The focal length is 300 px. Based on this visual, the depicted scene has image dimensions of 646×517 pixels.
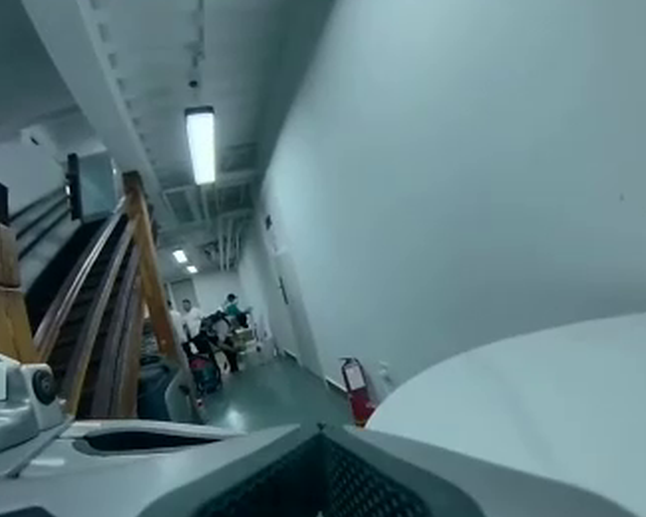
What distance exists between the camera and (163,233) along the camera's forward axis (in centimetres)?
414.0

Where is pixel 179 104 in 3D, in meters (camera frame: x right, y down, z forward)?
(-1.111, -1.211, 2.105)

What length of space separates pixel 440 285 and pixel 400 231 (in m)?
0.281

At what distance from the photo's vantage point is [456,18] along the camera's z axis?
0.673m

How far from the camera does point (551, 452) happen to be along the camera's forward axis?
215mm

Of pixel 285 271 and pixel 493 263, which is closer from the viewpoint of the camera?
pixel 493 263

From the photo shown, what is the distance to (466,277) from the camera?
90.7 cm

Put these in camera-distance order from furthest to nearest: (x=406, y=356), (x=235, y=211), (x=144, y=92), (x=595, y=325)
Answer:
1. (x=235, y=211)
2. (x=144, y=92)
3. (x=406, y=356)
4. (x=595, y=325)

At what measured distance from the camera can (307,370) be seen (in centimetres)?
346.6

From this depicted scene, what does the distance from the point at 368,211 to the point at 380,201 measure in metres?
0.111

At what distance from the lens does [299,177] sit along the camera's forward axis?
2.133 metres

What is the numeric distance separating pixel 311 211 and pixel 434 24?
1.432 metres

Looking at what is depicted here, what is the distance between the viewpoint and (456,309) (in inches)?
38.64

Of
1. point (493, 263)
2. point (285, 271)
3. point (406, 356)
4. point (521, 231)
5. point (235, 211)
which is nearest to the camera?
point (521, 231)

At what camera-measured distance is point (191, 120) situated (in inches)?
73.90

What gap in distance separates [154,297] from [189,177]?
5.442 ft

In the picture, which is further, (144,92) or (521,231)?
(144,92)

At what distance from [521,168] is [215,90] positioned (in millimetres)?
2217

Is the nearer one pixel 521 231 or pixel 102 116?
pixel 521 231

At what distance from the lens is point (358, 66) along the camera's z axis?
3.804 feet

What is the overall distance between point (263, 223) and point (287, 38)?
218.6cm

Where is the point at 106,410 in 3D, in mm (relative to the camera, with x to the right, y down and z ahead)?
(-790, 535, 870)

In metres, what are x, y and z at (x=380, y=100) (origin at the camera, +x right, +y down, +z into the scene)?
(0.220, -0.619, 1.095)
